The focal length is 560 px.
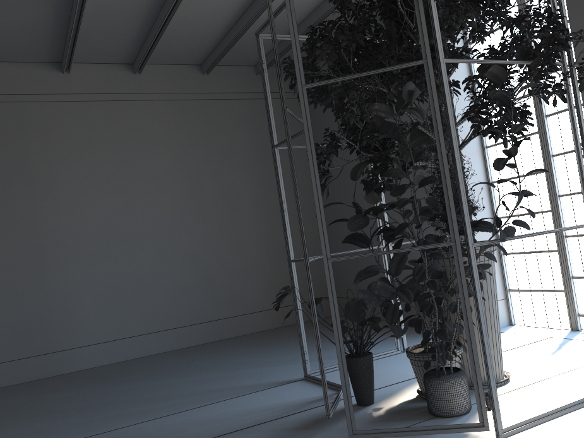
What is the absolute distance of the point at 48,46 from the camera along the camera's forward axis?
739cm

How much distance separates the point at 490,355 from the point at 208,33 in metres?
6.02

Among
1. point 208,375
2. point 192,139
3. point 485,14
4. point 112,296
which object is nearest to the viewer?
point 485,14

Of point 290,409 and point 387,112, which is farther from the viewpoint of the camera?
point 290,409

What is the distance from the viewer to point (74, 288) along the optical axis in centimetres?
776

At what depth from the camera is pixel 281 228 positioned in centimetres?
923

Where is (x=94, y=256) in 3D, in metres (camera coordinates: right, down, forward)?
(-2.79, 0.53, 7.92)

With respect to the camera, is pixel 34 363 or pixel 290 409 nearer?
pixel 290 409

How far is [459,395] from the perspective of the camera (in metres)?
3.71

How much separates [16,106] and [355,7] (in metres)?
5.41

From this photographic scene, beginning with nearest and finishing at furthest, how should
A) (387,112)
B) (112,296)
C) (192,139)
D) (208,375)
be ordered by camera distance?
(387,112), (208,375), (112,296), (192,139)

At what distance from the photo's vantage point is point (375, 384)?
4.79 meters

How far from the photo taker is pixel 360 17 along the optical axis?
415 cm

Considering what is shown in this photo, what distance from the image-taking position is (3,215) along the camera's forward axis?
24.6 feet

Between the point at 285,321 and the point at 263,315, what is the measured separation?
1.32 feet

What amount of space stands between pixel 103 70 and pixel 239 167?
8.11 ft

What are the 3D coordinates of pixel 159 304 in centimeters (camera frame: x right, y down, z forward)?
(-195, 126, 824)

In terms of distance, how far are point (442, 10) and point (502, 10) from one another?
93cm

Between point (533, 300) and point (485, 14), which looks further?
point (533, 300)

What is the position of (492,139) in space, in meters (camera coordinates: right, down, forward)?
(2.33, -0.92, 6.47)

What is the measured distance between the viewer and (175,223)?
8476 mm

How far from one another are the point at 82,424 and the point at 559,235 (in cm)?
495

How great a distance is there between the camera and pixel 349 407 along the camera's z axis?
3426 millimetres
